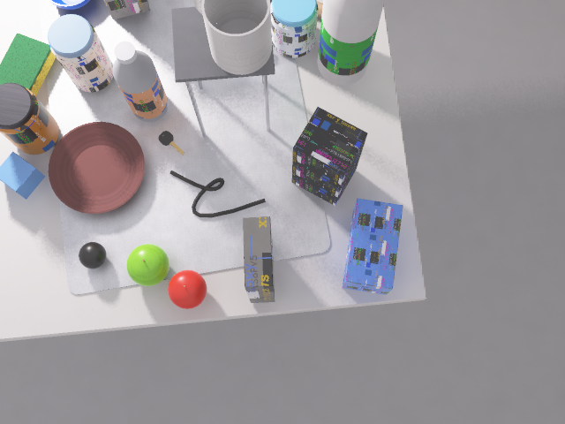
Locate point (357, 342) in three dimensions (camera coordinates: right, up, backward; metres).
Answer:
(0.211, -0.369, -2.051)

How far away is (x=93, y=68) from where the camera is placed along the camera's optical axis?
1160 millimetres

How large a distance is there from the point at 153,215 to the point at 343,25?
431mm

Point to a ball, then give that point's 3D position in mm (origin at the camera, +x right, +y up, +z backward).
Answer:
(92, 255), at (-296, -68, -1128)

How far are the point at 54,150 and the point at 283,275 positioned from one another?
1.405 feet

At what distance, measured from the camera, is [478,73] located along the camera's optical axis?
2.25 meters

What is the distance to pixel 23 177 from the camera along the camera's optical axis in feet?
3.79

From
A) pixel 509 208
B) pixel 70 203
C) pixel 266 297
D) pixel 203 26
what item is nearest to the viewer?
pixel 203 26

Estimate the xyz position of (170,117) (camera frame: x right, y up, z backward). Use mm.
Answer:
(-189, 161, -1228)

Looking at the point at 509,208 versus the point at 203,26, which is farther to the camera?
the point at 509,208

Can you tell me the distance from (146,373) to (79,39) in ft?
3.85

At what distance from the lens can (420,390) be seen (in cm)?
201.9

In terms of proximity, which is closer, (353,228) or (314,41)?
(353,228)

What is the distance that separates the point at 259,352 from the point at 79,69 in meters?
1.12

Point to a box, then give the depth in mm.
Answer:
(372,246), 1100 mm

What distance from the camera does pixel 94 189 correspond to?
119.3 centimetres

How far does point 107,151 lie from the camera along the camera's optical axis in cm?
120.9

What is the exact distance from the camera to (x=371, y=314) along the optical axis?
207.0cm

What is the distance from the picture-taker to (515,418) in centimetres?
200.0
